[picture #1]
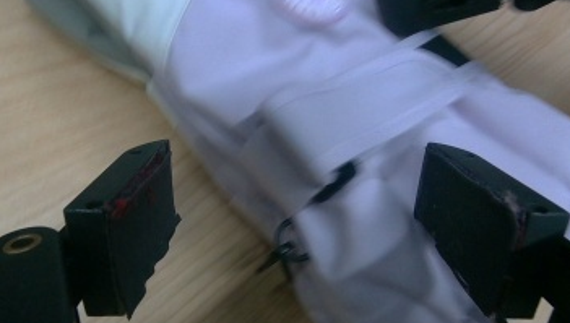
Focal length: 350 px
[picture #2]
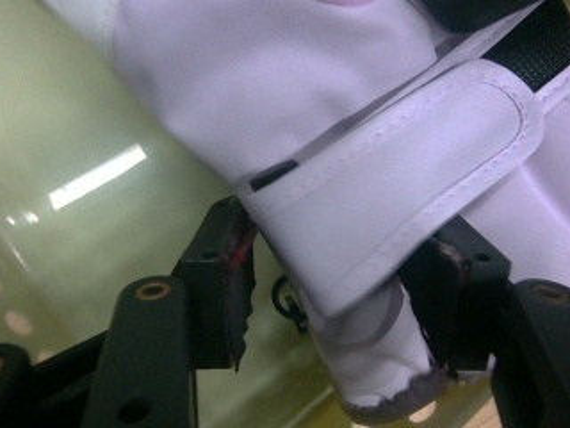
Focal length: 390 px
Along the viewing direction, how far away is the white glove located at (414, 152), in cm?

Approximately 7.8 cm

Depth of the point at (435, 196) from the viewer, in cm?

Approximately 7.8 cm

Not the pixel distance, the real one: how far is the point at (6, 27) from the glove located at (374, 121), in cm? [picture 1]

Approximately 20.4 cm

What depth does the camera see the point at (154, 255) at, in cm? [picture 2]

Approximately 14.0 cm

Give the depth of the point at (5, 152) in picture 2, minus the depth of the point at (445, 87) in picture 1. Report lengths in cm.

3.7 cm

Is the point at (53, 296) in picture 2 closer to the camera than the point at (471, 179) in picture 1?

No

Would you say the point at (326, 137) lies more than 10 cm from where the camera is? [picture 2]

No

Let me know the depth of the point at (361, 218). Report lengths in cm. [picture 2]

Approximately 7.8 cm

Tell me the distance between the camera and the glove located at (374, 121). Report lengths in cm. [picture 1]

Approximately 8.8 cm

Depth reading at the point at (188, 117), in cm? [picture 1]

Approximately 10.7 cm

